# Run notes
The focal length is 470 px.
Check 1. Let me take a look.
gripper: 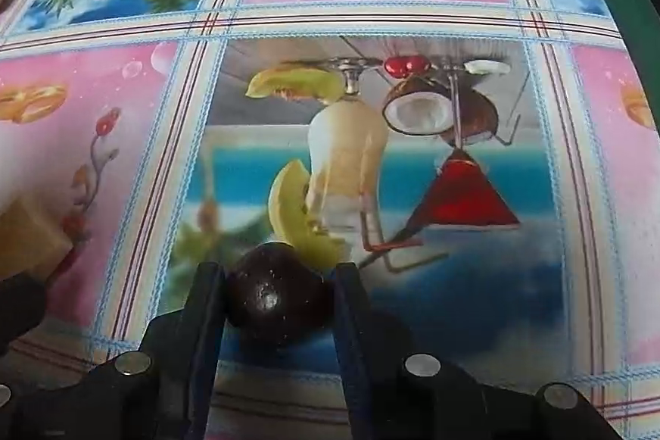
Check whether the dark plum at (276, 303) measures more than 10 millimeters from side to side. Yes
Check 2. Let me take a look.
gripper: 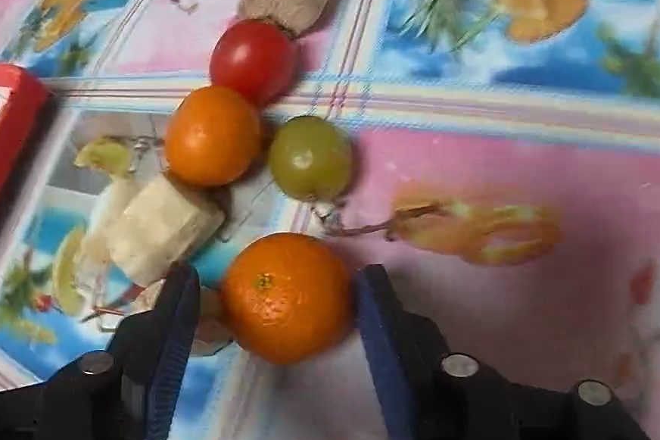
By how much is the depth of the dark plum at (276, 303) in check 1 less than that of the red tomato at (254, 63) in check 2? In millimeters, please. 56 millimeters
